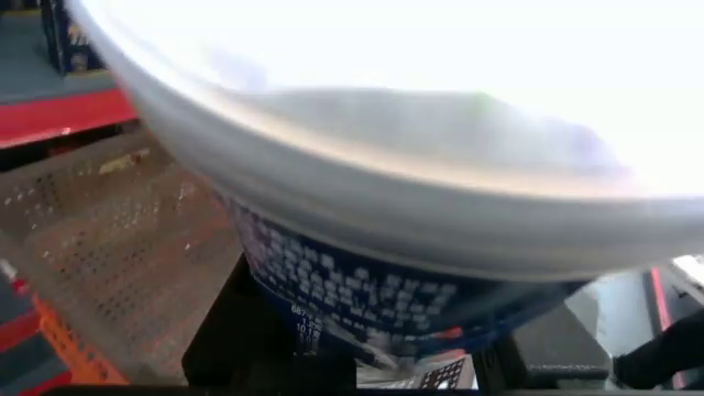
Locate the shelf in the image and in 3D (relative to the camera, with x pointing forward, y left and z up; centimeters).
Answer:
(66, 116), at (41.4, 31.6, 9.1)

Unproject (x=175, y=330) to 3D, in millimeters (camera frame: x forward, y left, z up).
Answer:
(409, 191, -152)

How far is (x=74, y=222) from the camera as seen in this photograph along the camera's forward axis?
443mm

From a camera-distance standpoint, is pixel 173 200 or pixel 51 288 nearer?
pixel 51 288

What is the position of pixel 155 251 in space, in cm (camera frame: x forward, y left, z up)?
(46.5, 24.2, -7.1)

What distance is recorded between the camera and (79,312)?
1.167 ft

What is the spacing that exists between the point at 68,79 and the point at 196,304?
0.302 metres

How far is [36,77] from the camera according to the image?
40.8 cm

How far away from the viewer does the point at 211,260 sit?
48.7 cm

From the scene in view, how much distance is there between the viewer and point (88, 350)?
1.087ft

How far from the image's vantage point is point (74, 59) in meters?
0.416

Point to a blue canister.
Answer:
[374,286]

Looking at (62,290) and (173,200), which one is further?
(173,200)

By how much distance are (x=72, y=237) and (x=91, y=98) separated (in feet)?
0.544

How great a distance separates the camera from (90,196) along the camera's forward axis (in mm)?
452

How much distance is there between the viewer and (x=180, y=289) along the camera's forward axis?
0.443 meters

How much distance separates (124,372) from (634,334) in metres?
2.470

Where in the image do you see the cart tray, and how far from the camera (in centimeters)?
[98, 230], 45.1 centimeters

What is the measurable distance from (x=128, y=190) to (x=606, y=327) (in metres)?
2.255
